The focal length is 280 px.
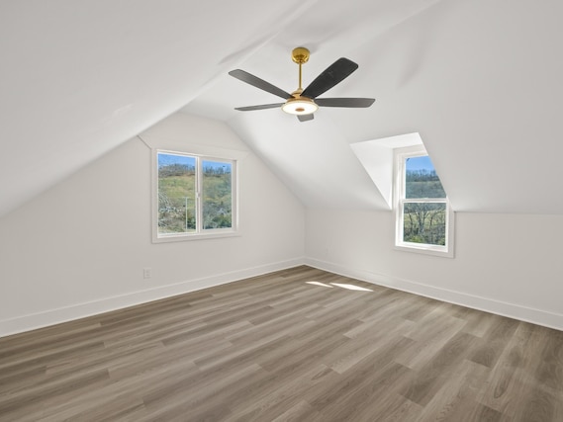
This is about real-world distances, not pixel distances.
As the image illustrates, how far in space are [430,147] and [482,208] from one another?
1.02 metres

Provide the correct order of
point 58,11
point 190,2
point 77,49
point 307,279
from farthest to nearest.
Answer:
point 307,279, point 190,2, point 77,49, point 58,11

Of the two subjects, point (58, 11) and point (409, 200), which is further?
point (409, 200)

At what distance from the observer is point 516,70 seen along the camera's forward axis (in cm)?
195

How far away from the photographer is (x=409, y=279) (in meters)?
3.90

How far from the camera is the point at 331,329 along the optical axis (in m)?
2.80

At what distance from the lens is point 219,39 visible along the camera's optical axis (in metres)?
1.28

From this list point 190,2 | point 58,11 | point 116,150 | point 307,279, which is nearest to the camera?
point 58,11

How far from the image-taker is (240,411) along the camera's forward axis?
5.77ft

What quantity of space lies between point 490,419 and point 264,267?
3.63 metres

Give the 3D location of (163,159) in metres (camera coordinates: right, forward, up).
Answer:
(-1.60, 3.89, 0.70)

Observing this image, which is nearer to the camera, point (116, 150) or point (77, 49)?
point (77, 49)

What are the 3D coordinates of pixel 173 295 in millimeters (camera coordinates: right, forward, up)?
(-1438, 3812, -1144)

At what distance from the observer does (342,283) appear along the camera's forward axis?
4338mm

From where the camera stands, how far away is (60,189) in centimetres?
306

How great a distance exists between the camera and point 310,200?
5238 millimetres

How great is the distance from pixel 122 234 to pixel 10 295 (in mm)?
1083

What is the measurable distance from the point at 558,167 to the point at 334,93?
2.17m

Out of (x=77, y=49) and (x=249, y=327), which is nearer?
(x=77, y=49)

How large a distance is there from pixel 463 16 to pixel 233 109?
8.92 ft

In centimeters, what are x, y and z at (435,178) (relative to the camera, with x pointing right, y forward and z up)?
(213, 373, 45)

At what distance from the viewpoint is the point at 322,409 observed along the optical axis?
1748mm

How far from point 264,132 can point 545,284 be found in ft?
12.6
